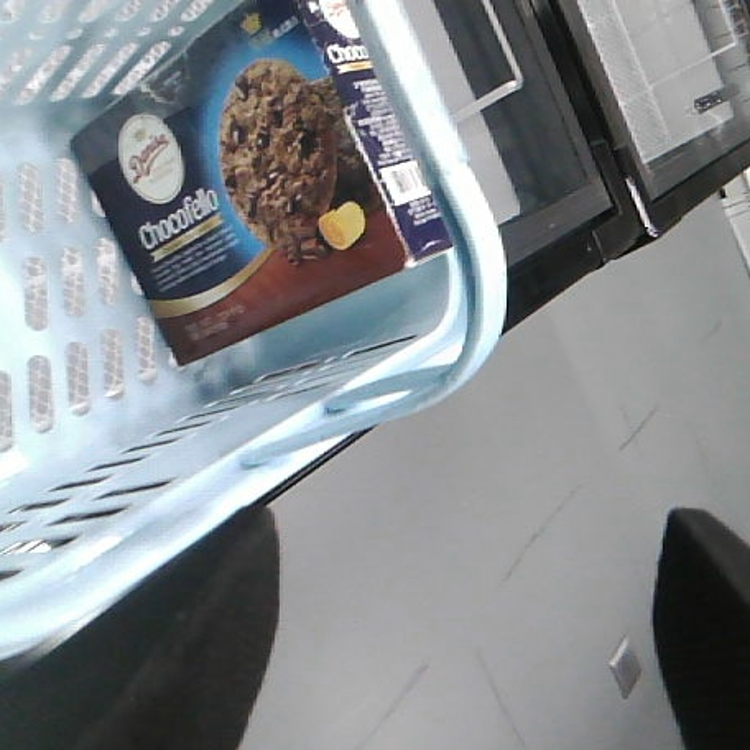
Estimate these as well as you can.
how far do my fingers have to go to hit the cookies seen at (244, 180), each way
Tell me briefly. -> Roughly 9.2 cm left, 1.7 cm up and 24.0 cm forward.
